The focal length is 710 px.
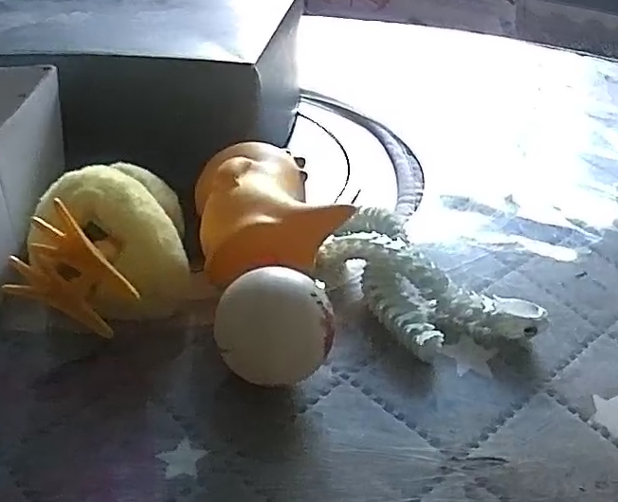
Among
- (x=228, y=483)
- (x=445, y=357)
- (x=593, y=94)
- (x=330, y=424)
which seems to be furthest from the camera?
(x=593, y=94)

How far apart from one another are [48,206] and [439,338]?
151 mm

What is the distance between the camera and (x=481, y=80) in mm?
554

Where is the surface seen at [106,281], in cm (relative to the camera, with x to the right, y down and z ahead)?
(-6.7, 0.9, 23.0)

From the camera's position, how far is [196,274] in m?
0.284

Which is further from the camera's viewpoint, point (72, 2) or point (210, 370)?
point (72, 2)

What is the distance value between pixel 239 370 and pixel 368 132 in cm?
25.8

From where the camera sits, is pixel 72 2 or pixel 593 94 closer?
pixel 72 2

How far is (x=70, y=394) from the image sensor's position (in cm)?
22.9

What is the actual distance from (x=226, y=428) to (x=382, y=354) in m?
0.068

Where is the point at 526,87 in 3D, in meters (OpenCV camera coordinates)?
(0.179, -0.141, 0.558)

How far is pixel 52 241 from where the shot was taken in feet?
0.749

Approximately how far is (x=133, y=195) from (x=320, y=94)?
266mm

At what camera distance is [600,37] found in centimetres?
207.7

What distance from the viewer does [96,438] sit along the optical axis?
0.701ft

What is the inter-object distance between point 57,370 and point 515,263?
0.207 meters

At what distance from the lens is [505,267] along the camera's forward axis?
317 mm

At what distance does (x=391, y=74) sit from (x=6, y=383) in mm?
401

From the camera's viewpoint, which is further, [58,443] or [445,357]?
[445,357]

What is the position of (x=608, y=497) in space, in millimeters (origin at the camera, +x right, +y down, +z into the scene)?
(101, 76, 210)

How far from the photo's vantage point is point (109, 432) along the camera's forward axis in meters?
0.215

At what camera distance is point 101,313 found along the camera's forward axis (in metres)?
0.238

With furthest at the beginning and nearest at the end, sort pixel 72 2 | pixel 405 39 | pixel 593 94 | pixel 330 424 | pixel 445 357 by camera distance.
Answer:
pixel 405 39
pixel 593 94
pixel 72 2
pixel 445 357
pixel 330 424
